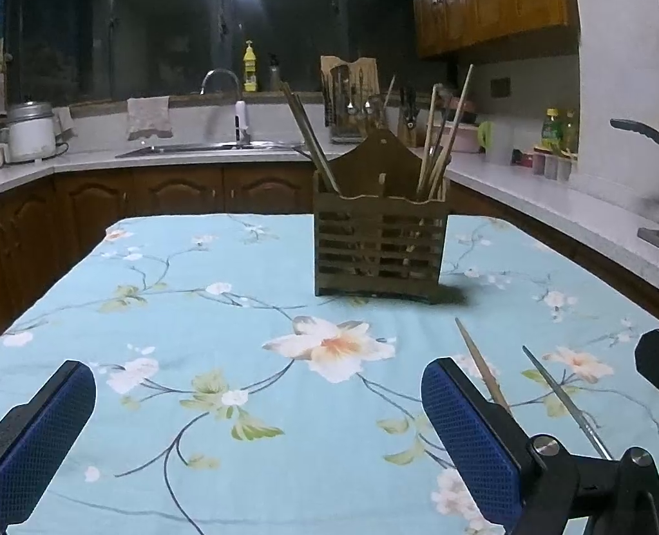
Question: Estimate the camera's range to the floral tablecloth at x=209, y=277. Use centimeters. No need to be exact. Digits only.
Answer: 48

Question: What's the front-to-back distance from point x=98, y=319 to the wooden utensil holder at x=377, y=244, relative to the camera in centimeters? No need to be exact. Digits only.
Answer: 7

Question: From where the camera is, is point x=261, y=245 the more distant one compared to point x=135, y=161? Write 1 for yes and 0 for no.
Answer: 0

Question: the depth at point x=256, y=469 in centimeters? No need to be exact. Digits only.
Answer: 22

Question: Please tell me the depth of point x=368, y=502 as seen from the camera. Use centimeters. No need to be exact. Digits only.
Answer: 20

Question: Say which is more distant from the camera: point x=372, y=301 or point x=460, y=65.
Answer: point x=460, y=65

